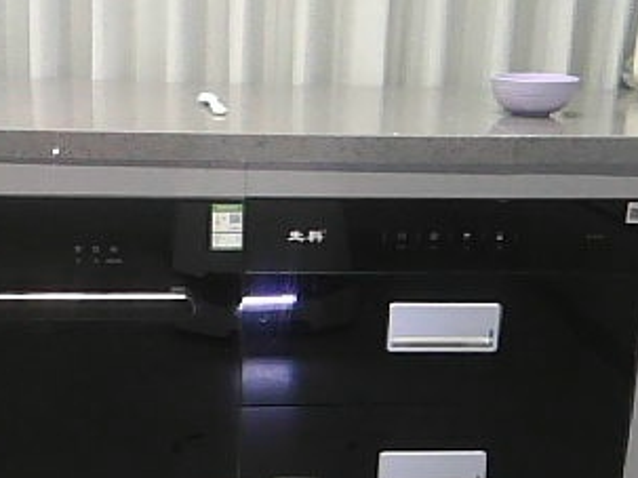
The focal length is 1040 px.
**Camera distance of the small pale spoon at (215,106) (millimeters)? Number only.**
1598

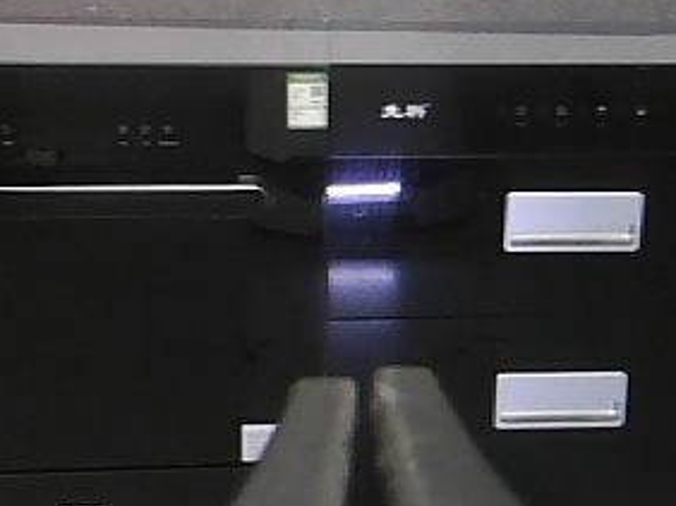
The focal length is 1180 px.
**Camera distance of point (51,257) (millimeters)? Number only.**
1364

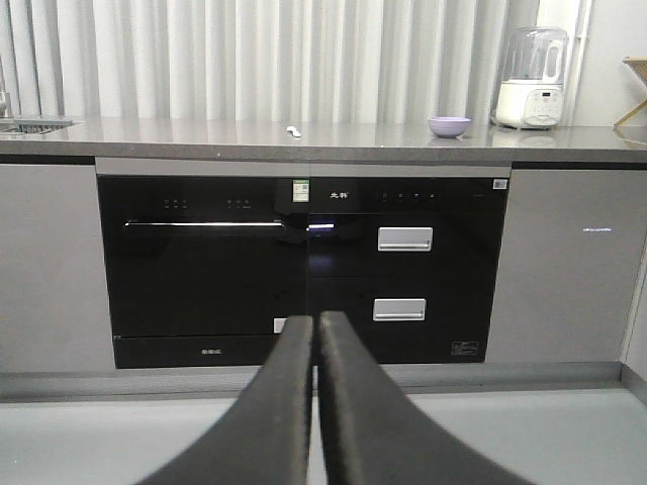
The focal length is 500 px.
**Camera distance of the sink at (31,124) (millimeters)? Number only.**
1778

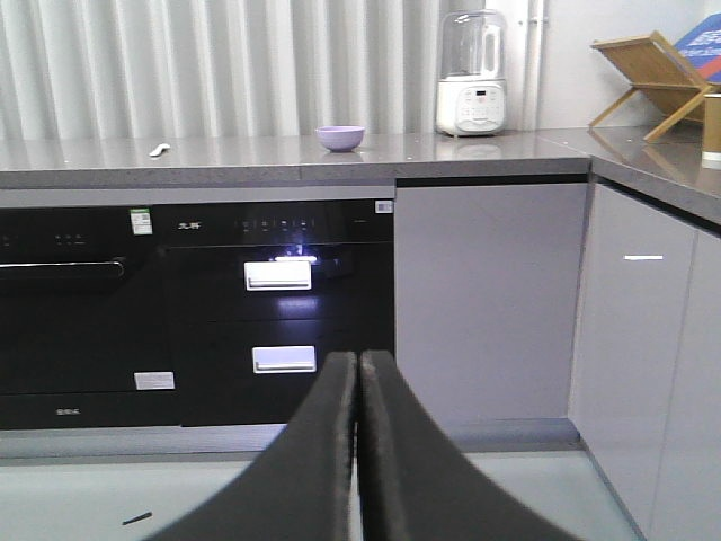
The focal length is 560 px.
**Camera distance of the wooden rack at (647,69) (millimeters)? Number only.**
1608

